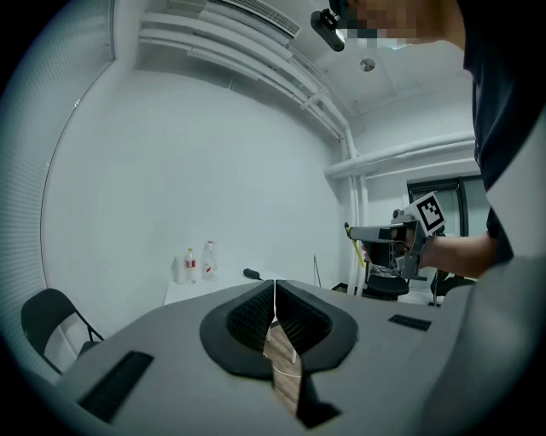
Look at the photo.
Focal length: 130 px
- point (337, 178) camera depth (cm): 231
- farther target (point (188, 296), point (310, 139)): point (310, 139)
- front-most of point (279, 198), point (318, 239): point (279, 198)
- viewer distance to point (321, 119) (cm): 164
- real distance point (188, 296) to point (337, 178) (cm): 273
- point (276, 125) camera depth (cm): 144
